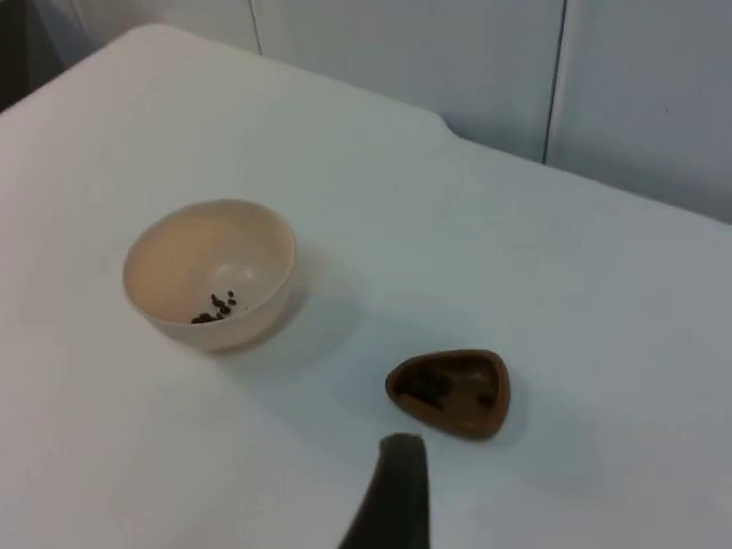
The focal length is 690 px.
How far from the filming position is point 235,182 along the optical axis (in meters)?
0.75

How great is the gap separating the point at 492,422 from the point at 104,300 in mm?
374

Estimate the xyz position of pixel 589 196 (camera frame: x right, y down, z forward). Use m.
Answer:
(0.221, -0.097, 0.691)

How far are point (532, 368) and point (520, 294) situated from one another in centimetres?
8.0

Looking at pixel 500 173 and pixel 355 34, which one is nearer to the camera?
pixel 500 173

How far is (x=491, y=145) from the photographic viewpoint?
78.8 centimetres

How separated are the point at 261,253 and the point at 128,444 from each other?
200 mm

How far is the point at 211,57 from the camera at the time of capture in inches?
36.51

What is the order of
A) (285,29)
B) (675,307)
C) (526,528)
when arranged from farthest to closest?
(285,29) > (675,307) > (526,528)

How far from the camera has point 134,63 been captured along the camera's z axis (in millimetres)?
932

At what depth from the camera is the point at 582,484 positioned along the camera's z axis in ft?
1.62

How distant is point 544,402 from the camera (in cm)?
53.9

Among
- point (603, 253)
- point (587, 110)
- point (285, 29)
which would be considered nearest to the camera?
point (603, 253)

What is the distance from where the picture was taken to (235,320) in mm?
535

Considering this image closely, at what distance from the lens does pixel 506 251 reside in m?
0.65

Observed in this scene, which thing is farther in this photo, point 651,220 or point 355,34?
point 355,34

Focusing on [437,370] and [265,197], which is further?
[265,197]

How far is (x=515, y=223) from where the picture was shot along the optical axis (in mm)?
674

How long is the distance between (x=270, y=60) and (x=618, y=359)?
0.60 m

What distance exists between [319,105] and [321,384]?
0.40 metres

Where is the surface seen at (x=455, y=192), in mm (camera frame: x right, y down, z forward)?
(93, -104, 711)

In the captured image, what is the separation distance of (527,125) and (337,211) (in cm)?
22.3

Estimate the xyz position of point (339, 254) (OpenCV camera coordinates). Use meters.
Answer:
(-0.025, -0.038, 0.665)
